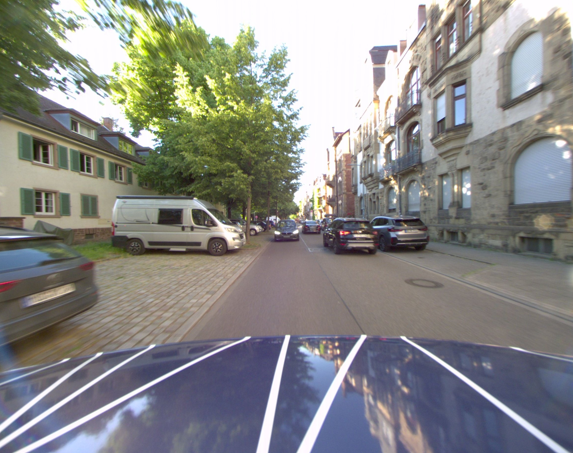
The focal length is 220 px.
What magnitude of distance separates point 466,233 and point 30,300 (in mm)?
13264

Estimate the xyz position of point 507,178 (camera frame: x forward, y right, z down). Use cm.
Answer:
(823, 819, -178)

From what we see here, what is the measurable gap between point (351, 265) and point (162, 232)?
7.60 meters

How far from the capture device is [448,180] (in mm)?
11700

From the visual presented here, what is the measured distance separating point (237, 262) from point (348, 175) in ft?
94.1

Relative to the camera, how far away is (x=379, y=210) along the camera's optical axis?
66.6ft

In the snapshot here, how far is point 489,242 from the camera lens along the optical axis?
897cm

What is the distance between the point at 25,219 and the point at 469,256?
67.7 ft

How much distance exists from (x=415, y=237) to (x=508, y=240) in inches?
117

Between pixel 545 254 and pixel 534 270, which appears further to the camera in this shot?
pixel 545 254

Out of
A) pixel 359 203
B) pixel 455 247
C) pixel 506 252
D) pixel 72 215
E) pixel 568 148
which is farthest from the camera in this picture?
pixel 359 203

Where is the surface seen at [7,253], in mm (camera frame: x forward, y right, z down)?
(2525, -3094, 303)

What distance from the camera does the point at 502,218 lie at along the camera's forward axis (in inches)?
334

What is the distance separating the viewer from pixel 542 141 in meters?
7.04

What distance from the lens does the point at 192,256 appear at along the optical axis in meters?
9.97

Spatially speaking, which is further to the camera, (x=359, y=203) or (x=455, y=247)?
(x=359, y=203)

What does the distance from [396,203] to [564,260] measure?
11.2m

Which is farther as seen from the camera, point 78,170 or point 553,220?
point 78,170

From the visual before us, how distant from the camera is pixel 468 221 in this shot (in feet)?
33.1

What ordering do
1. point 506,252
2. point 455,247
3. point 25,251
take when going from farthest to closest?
point 455,247
point 506,252
point 25,251

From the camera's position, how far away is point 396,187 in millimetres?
16974

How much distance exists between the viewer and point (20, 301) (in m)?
2.31

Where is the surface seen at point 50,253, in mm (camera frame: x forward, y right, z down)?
(3065, -3187, 365)
